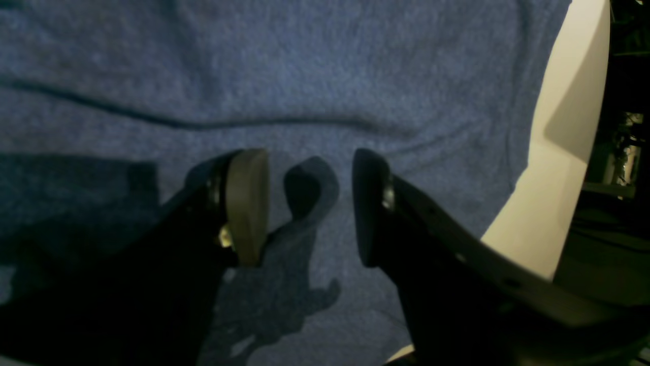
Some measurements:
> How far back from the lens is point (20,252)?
About 3.5 in
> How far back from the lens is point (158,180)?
About 3.8 in
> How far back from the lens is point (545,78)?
About 8.7 in
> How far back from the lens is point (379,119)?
About 5.4 in
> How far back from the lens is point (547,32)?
About 7.8 in
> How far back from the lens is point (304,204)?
About 4.8 in
